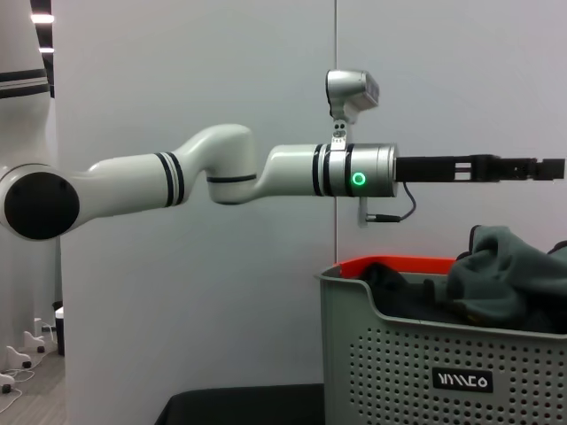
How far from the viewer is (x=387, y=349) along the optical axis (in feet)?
1.928

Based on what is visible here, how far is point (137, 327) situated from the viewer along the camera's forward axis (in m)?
0.829

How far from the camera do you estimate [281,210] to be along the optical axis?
84.1 centimetres

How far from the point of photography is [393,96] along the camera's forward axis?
84.4 cm

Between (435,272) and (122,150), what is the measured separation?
51.3 centimetres

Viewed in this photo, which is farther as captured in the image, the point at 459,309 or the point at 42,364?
the point at 42,364

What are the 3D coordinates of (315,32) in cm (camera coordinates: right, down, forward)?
(4.0, -28.0, 83.0)

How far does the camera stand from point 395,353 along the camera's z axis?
58.4 cm

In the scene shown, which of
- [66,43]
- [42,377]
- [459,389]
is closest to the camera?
[459,389]

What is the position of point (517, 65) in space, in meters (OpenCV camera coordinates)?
(0.359, -0.235, 0.853)

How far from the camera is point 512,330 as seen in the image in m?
0.524

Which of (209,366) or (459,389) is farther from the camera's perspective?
(209,366)

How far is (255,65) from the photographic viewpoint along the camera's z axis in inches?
32.53

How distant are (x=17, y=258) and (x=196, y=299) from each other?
320.8 cm

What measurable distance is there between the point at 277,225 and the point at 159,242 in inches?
7.23

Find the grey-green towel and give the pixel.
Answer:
[509, 266]

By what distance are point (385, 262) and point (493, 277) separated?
0.256 meters

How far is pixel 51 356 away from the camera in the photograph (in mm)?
3830
